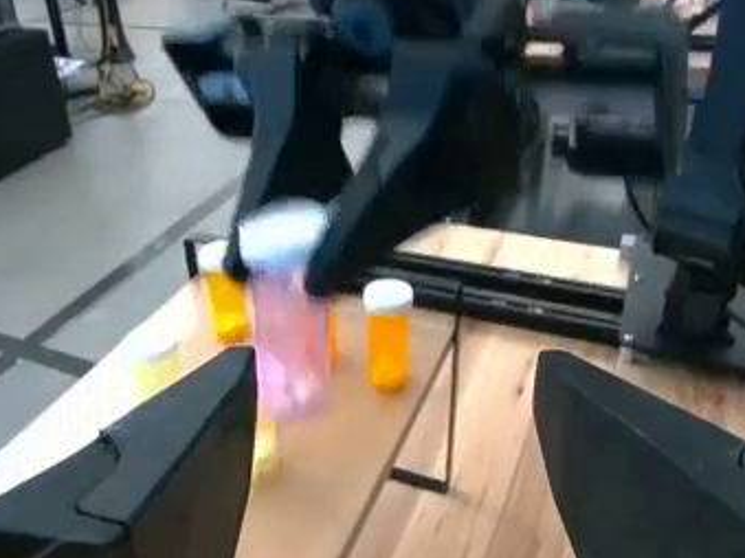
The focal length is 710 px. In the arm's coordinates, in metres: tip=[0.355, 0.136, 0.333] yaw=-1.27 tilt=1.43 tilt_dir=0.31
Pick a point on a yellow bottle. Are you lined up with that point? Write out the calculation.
Yellow bottle: pixel (387, 297)
Going straight down, the gripper lands: below the picture
Error right in the picture ~ 0.004 m
Error up in the picture ~ 0.242 m
Picture right, in the arm's axes = (cos(yaw), sin(yaw)) = (cos(-1.27), sin(-1.27)) = (0.296, -0.955)
Picture up, in the arm's axes = (-sin(yaw), cos(yaw)) = (0.955, 0.296)
Move = error right * picture right + error up * picture up = 0.004 * (0.296, -0.955) + 0.242 * (0.955, 0.296) = (0.232, 0.068) m
Goal = tip + move = (0.355, 0.136) + (0.232, 0.068) = (0.587, 0.204) m
Length of the move = sqrt(0.232**2 + 0.068**2) = 0.242 m
Lined up (within 0.02 m)? 0.242 >= 0.02, so no
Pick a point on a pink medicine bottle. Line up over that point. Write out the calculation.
Pink medicine bottle: pixel (280, 231)
Going straight down, the gripper lands: below the picture
Error right in the picture ~ -0.028 m
Error up in the picture ~ 0.081 m
Picture right, in the arm's axes = (cos(yaw), sin(yaw)) = (cos(-1.27), sin(-1.27)) = (0.296, -0.955)
Picture up, in the arm's axes = (-sin(yaw), cos(yaw)) = (0.955, 0.296)
Move = error right * picture right + error up * picture up = -0.028 * (0.296, -0.955) + 0.081 * (0.955, 0.296) = (0.069, 0.051) m
Goal = tip + move = (0.355, 0.136) + (0.069, 0.051) = (0.424, 0.187) m
Length of the move = sqrt(0.069**2 + 0.051**2) = 0.086 m
Already lined up (within 0.02 m)? 0.086 >= 0.02, so no
